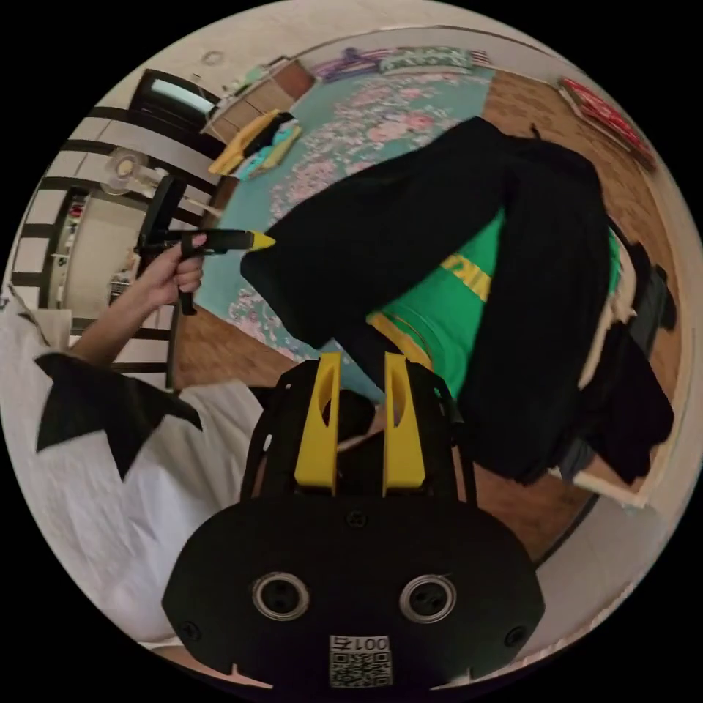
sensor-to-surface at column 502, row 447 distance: 346 millimeters
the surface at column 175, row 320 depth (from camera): 2327 millimeters
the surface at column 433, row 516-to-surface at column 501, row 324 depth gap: 284 millimeters
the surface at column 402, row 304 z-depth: 398 millimeters
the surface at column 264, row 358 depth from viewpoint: 1527 millimeters
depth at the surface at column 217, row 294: 794 millimeters
